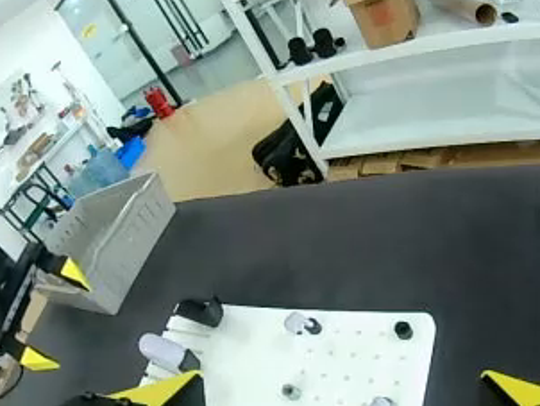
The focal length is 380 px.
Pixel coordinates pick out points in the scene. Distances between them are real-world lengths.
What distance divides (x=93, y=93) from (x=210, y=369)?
464.7 cm

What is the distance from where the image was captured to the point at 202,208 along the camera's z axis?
1.960ft

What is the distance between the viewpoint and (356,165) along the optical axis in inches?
67.16

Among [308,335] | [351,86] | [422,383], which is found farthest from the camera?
[351,86]

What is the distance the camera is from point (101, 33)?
3808mm

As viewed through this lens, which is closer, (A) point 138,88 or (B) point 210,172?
(B) point 210,172

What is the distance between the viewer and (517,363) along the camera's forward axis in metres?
0.198

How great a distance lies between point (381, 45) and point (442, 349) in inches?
47.45

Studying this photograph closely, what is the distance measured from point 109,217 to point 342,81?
5.184 feet

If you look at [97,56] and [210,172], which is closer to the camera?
[210,172]

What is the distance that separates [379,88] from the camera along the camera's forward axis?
1931 millimetres

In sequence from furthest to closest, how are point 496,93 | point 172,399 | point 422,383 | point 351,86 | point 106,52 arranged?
point 106,52 → point 351,86 → point 496,93 → point 422,383 → point 172,399

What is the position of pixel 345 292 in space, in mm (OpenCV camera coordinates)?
(68, 81, 330)

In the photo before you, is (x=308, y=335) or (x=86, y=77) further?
(x=86, y=77)

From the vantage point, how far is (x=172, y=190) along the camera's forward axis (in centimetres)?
274.9

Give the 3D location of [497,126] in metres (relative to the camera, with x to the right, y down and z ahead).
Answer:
(0.858, -0.325, 1.254)

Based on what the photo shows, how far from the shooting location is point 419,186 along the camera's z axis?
14.91 inches

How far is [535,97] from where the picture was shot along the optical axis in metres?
1.255

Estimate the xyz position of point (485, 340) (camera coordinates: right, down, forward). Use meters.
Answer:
(0.151, 0.098, 0.225)

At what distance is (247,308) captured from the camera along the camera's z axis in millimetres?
370

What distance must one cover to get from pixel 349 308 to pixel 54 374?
510mm

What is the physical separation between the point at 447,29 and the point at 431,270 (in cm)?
111.9

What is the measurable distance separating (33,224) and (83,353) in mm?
3303
